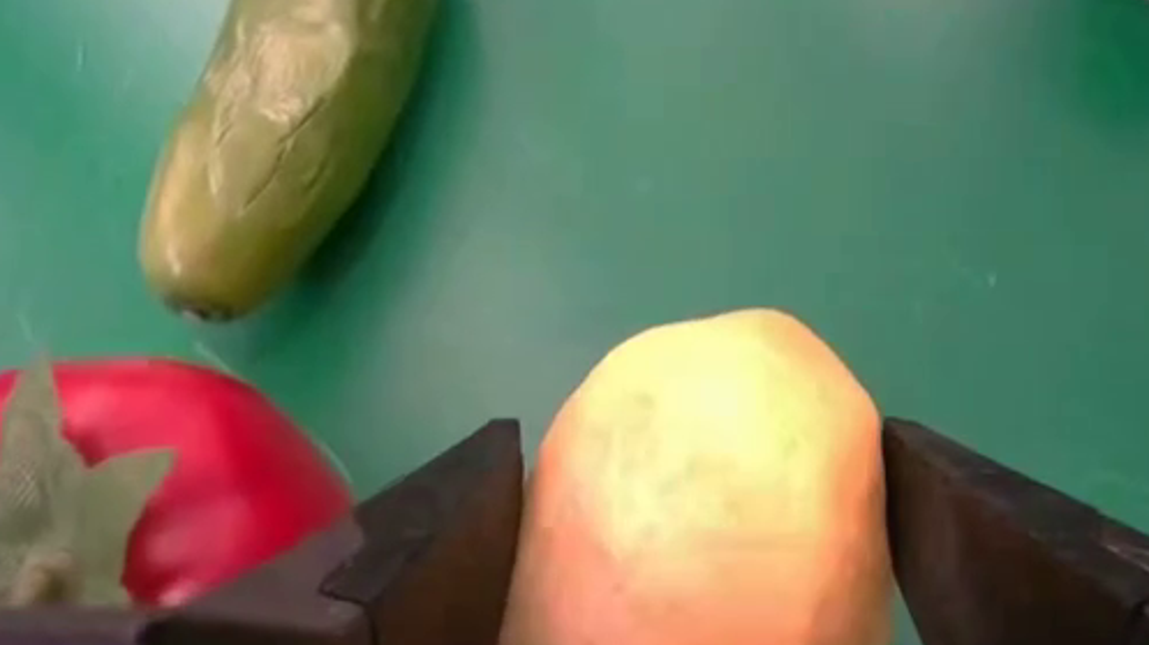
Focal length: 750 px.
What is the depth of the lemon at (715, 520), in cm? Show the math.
True span ≈ 4.6 cm
Opposite edges: (525, 520), (884, 520)
Span in pixels = 884 − 525 = 359 px
Distance from the camera = focal length × true span ÷ span in pixels = 750 × 4.6 ÷ 359 = 9.6 cm
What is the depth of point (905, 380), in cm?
14.7
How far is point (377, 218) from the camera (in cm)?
16.5
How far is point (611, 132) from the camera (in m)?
0.176
